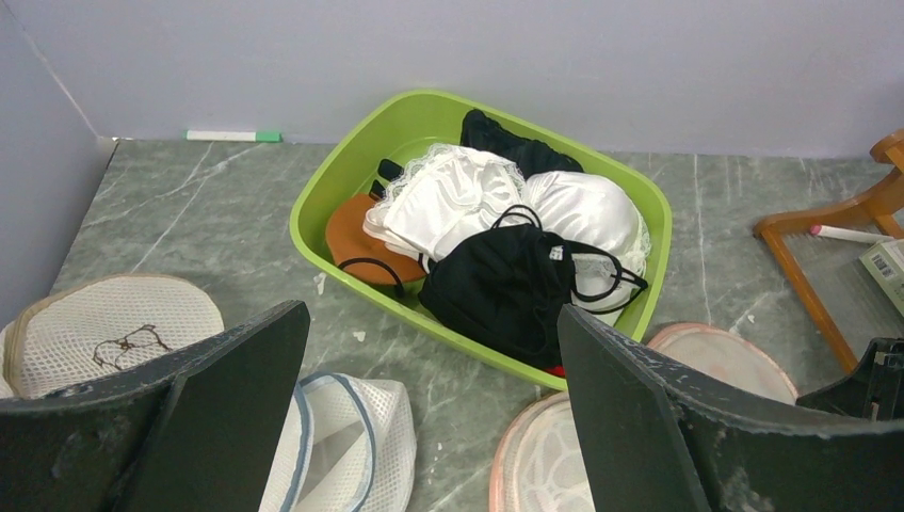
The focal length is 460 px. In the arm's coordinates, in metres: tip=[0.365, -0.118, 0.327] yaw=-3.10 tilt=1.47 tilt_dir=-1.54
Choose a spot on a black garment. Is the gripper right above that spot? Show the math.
Black garment: pixel (537, 159)
Spot straight below the gripper: (415, 466)
Gap right in the image ≈ 0.120 m
Gap up in the image ≈ 0.312 m
Image right, in the arm's axes = (cos(yaw), sin(yaw)) = (cos(-3.10), sin(-3.10)) = (-0.999, -0.042)
Image up, in the arm's axes = (-sin(yaw), cos(yaw)) = (0.042, -0.999)
Move = gap right · image right + gap up · image up = 0.120 · (-0.999, -0.042) + 0.312 · (0.042, -0.999) = (-0.107, -0.317) m
Target = tip + move = (0.365, -0.118) + (-0.107, -0.317) = (0.258, -0.435) m
Distance to move = √((-0.107)² + (-0.317)²) = 0.335 m
Lined up (within 0.02 m)? 0.335 ≥ 0.02, so no
